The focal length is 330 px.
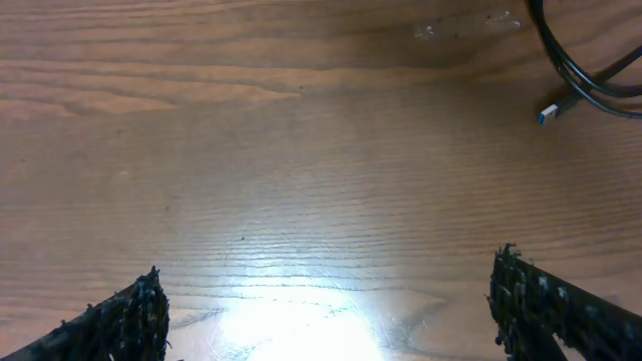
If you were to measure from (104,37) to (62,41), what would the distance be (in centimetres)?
3.9

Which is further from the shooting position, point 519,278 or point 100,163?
point 100,163

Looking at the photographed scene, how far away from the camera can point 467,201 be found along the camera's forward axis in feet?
0.87

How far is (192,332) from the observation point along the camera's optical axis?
0.940ft

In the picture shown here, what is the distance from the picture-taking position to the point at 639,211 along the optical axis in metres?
0.26

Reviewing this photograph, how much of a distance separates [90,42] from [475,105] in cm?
33.1

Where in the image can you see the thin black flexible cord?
[580, 74]

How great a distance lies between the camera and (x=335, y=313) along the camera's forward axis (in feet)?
0.91

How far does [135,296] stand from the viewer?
8.4 centimetres

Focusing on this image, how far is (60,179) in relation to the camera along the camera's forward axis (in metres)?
0.29

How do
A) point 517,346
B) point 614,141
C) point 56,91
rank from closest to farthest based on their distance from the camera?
point 517,346
point 614,141
point 56,91

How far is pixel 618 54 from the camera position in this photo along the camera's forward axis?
25.2cm

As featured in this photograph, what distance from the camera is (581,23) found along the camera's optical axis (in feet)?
0.83

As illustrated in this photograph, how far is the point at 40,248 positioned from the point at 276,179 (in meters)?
0.23

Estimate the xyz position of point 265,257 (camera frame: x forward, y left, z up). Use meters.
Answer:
(0.279, 0.045, -0.067)

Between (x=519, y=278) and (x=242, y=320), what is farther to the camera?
(x=242, y=320)

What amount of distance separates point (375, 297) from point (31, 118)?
1.117ft

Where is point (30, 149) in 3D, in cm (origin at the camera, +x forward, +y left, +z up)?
(28.8, 25.7, 2.6)
